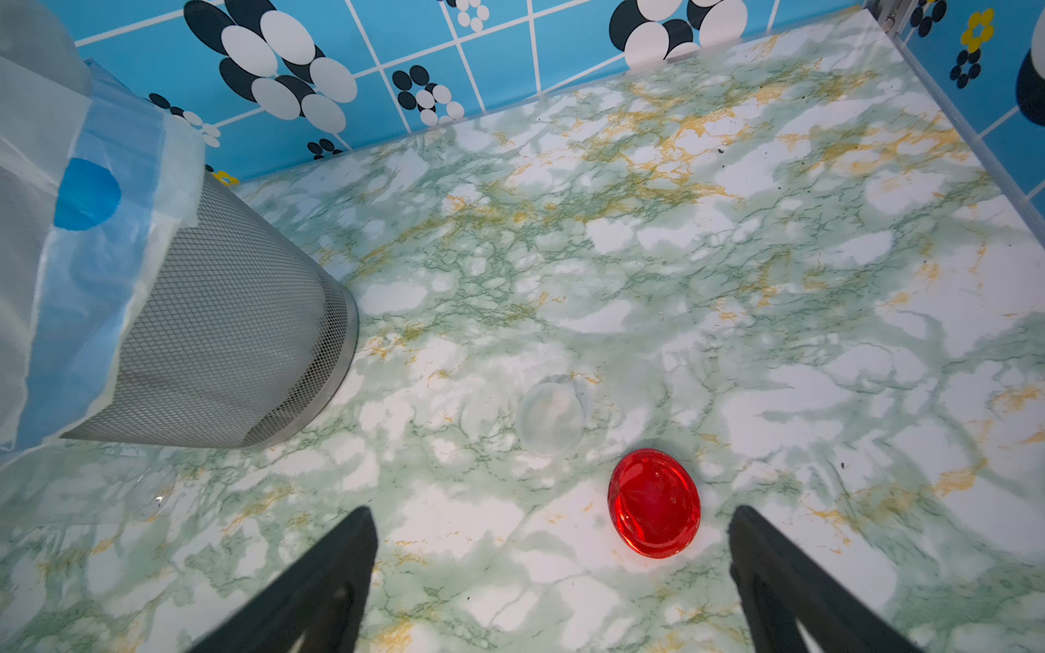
Q1. how wide would u say the loose red lid is
A1. 6.1 cm

Q2. Guess how far the loose red lid is from the lens.
A2. 25.3 cm

